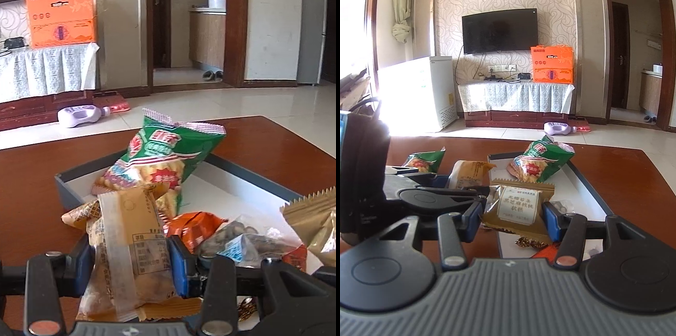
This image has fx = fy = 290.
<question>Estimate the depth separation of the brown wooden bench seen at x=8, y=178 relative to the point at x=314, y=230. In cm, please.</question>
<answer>27.0</answer>
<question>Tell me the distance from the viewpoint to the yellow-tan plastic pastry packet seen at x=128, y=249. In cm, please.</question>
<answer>12.0</answer>
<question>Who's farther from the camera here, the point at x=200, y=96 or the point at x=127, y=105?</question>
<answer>point at x=200, y=96</answer>
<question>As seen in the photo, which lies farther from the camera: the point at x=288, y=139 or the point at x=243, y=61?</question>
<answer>point at x=243, y=61</answer>
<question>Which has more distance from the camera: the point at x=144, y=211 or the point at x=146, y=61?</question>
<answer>point at x=146, y=61</answer>
